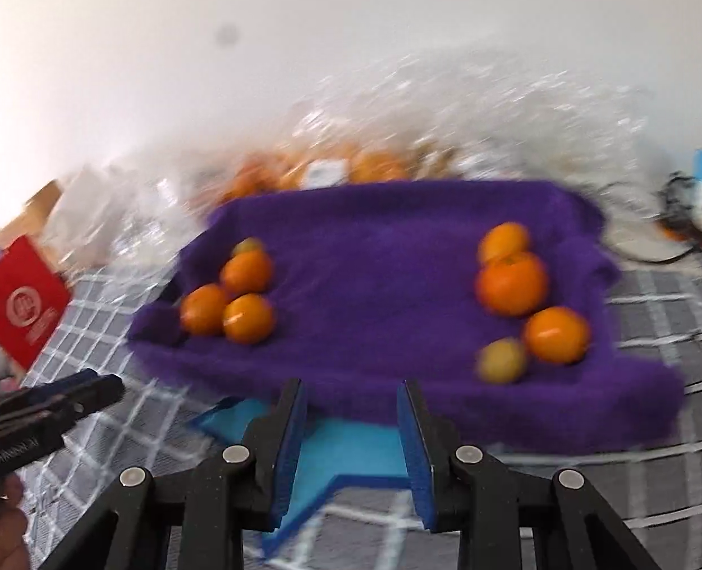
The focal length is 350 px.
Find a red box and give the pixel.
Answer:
[21,307]

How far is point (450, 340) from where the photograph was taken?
20.7 centimetres

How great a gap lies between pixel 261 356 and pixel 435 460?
176mm

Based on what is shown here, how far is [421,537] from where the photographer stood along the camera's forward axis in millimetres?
130

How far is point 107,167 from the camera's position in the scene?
61.5cm

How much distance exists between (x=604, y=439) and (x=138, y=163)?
0.801 metres

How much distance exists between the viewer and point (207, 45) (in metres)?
0.400

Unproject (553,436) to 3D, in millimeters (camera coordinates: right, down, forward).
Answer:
(101, 74, 139)

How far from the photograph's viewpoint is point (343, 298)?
25.7cm

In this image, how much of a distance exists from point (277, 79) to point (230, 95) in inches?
3.34

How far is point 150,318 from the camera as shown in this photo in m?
0.246

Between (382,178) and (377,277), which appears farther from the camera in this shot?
(382,178)

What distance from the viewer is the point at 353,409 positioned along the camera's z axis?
0.176m

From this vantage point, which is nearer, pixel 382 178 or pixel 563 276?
pixel 563 276

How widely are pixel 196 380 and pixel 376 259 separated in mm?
168

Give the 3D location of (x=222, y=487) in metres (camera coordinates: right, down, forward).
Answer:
(-0.028, 0.044, 0.062)

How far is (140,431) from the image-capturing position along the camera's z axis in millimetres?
207

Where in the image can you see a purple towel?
(377,290)

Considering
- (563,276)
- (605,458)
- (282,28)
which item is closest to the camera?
(605,458)
